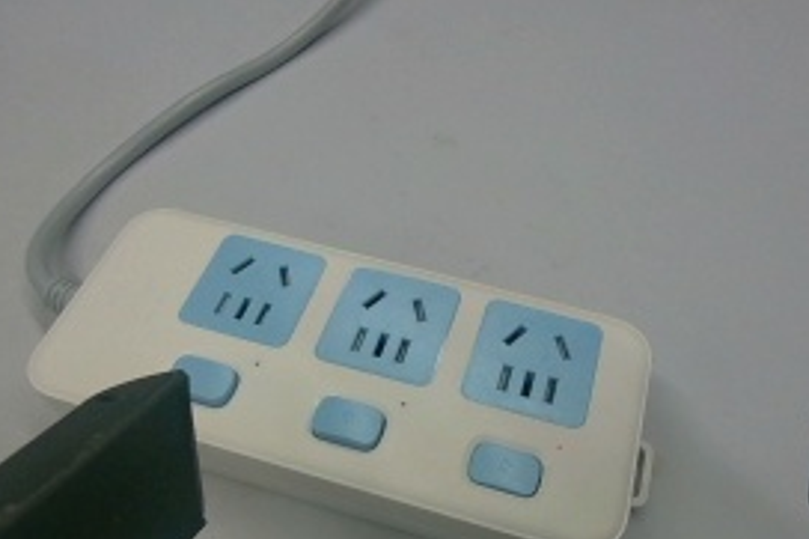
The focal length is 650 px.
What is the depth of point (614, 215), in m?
0.247
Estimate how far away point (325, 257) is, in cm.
19.7
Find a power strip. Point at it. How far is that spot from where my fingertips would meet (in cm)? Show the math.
Where the fingertips would meet: at (499, 391), depth ≈ 11.2 cm
Power strip: at (414, 397), depth ≈ 17.3 cm
Ahead = object depth − fingertip depth = 17.3 − 11.2 = 6.1 cm
Right of the fingertips ≈ -1.8 cm
Down from the fingertips ≈ 0.5 cm
Total distance = √(ahead² + right² + down²) = √(6.1² + (-1.8)² + 0.5²) = 6.4 cm
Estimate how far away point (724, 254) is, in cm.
23.9
